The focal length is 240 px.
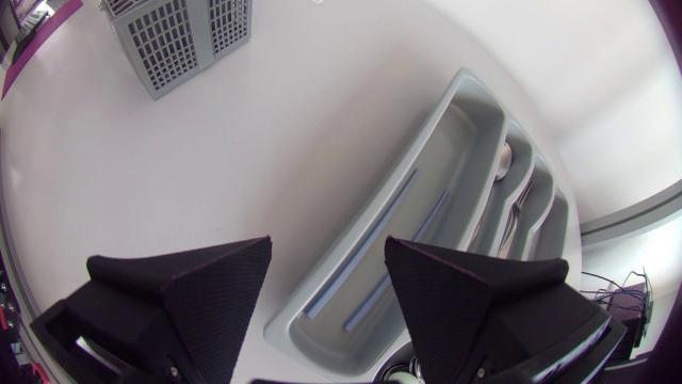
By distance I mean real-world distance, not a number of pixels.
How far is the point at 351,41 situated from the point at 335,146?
0.175 m

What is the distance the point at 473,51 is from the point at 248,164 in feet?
1.627

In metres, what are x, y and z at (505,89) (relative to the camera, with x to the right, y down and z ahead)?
(0.365, -0.190, 0.386)

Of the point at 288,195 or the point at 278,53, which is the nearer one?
the point at 288,195

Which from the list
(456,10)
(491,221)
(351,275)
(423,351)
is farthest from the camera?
(456,10)

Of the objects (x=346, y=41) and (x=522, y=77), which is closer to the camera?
(x=346, y=41)

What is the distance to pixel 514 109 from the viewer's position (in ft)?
1.206

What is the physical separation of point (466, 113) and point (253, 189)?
0.286m

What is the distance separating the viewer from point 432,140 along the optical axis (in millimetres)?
268

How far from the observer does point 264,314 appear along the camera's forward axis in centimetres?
17.1

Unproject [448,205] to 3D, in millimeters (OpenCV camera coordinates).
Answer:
(126, 27, 239)

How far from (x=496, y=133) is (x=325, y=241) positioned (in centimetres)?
23.4

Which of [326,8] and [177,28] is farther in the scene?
[326,8]

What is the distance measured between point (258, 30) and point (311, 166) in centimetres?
20.9

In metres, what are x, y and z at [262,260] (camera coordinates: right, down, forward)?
(-0.030, 0.036, 0.099)

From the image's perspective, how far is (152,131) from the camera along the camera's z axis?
194 mm

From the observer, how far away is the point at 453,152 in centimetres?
27.2

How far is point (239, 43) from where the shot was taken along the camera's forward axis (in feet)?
0.809

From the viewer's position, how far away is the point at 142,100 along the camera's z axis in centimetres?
20.0

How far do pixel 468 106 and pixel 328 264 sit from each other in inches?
10.69

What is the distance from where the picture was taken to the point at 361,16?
0.332 metres

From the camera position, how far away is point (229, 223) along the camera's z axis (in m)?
0.188

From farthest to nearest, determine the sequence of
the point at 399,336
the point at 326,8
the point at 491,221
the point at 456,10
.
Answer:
the point at 456,10 > the point at 326,8 > the point at 491,221 > the point at 399,336
